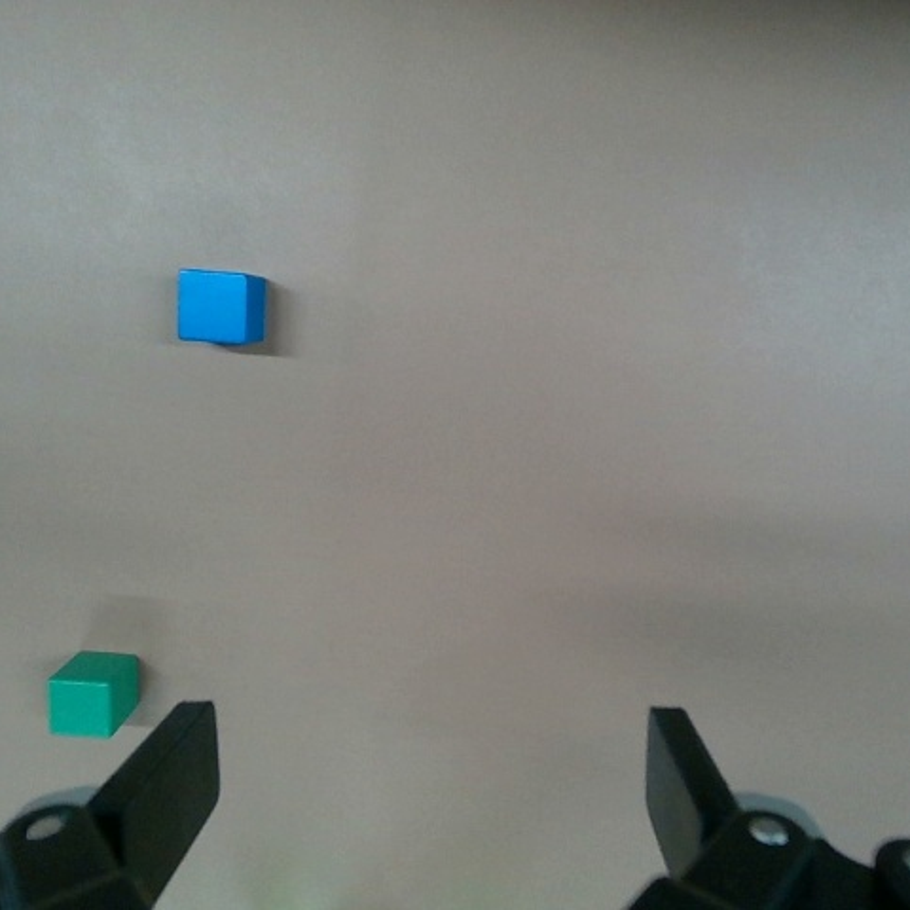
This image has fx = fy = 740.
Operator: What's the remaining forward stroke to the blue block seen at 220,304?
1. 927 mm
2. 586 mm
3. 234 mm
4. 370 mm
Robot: 4. 370 mm
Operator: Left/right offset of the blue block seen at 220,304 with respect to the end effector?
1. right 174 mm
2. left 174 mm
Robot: 2. left 174 mm
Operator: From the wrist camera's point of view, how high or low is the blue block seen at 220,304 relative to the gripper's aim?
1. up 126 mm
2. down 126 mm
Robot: 1. up 126 mm
